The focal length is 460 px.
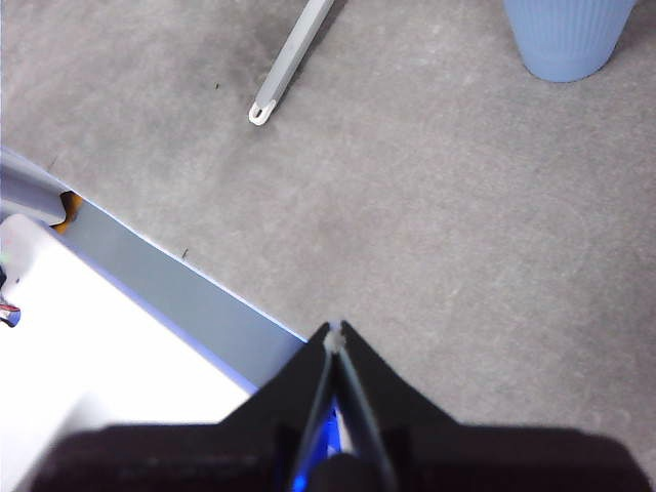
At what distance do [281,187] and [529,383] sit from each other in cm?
22.3

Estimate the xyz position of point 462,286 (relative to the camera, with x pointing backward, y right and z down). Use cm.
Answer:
(-29.2, 8.0, 2.6)

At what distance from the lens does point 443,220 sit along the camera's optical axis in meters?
0.31

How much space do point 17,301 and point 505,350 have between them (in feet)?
1.48

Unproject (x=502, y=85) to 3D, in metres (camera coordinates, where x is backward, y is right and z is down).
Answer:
(-0.315, 0.113, -0.108)

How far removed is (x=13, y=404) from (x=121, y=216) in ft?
0.65

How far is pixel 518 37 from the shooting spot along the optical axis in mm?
269

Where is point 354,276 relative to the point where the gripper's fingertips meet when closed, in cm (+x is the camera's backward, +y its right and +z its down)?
(-18.9, 1.3, -0.4)

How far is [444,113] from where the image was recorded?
32.7 centimetres

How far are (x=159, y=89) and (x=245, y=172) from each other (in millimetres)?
151

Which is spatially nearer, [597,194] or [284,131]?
[597,194]

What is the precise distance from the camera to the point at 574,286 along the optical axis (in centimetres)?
26.8

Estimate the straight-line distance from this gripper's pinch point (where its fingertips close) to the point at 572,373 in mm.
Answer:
185

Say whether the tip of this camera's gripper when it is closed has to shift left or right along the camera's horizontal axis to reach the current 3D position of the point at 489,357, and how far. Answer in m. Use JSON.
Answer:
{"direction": "right", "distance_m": 0.091}

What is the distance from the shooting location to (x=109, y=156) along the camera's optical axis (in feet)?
1.50

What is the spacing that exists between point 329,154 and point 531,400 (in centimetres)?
21.7

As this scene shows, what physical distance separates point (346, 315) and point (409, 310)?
0.04m

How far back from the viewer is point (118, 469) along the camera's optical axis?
0.172ft

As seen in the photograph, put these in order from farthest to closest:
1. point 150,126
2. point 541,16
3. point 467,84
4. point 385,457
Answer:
point 150,126, point 467,84, point 541,16, point 385,457

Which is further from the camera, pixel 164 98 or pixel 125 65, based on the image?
pixel 125 65

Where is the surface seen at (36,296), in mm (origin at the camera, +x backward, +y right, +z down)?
(-446, -288, 50)

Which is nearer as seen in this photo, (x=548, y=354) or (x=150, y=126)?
(x=548, y=354)

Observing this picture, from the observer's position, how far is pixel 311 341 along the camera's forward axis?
114mm

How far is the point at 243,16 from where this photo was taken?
1.423 feet

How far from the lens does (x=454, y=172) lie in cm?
31.3

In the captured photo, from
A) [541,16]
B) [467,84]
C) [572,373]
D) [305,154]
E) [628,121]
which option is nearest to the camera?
[541,16]

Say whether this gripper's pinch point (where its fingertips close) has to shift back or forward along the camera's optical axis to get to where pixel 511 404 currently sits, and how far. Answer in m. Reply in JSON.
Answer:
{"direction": "forward", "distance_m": 0.131}
